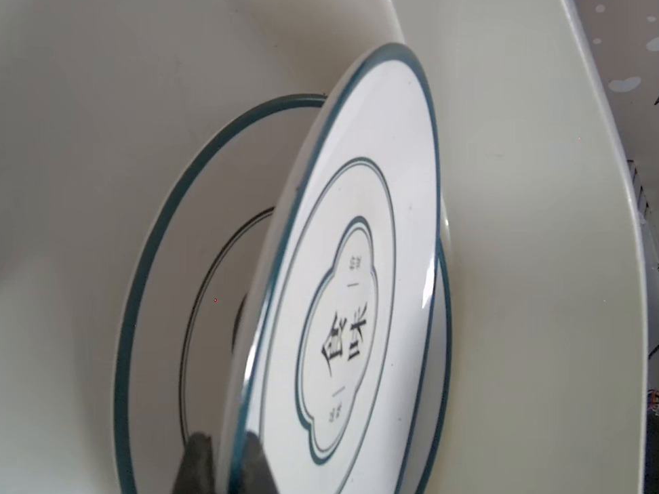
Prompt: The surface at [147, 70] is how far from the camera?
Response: 13 cm.

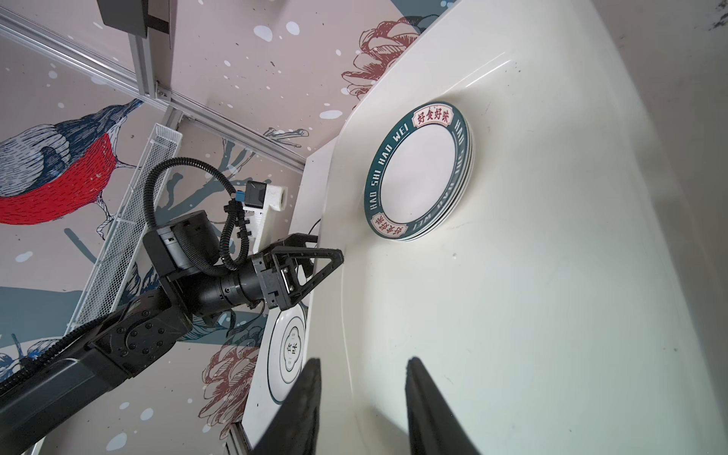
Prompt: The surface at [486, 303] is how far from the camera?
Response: 24 cm.

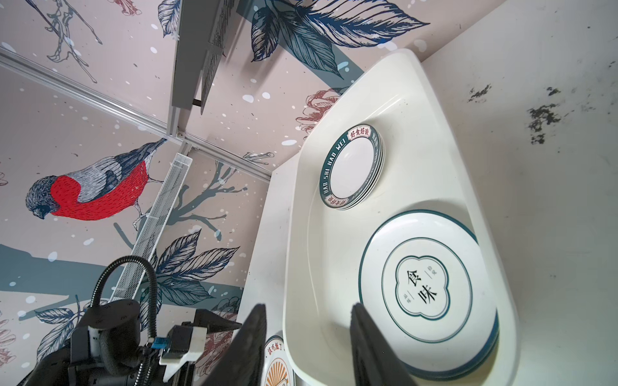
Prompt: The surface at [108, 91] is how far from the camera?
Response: 71 cm.

